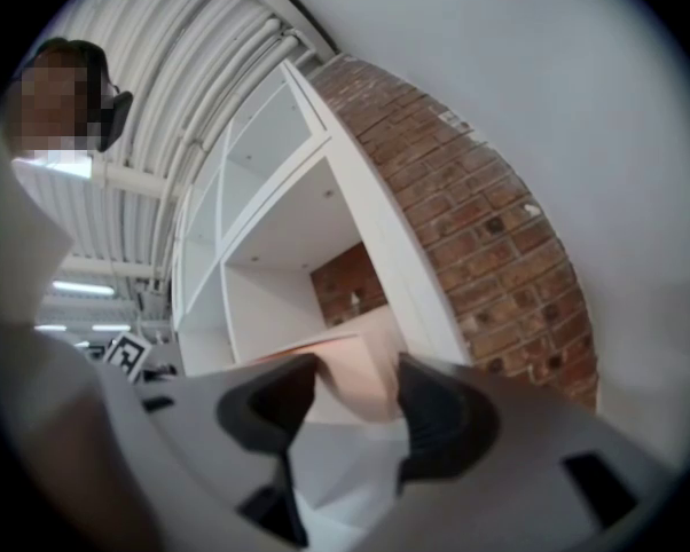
depth of the spot at (x=323, y=286): 54.1 cm.
range to the spot at (x=242, y=283): 28.8 cm.
nearer the camera, the spot at (x=243, y=348) or the spot at (x=257, y=289): The spot at (x=243, y=348).
the spot at (x=296, y=118) depth value: 33.9 cm.
far object the spot at (x=233, y=286) vs the spot at (x=310, y=395): The spot at (x=233, y=286).
spatial distance the spot at (x=257, y=289) to the spot at (x=296, y=118): 42.6 cm.
direct distance the spot at (x=323, y=286)–the spot at (x=233, y=286): 29.8 cm.
